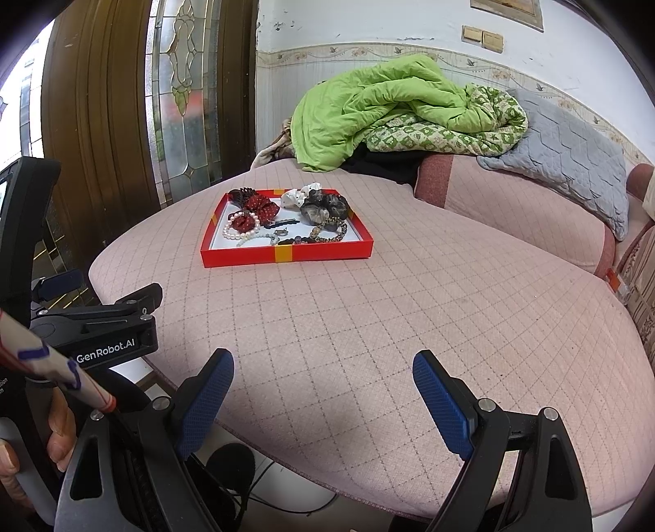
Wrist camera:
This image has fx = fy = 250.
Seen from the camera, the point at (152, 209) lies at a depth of 802 mm.
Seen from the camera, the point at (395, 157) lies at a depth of 723 mm.
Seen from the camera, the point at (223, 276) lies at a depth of 339 mm.
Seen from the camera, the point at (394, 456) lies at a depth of 174 mm.
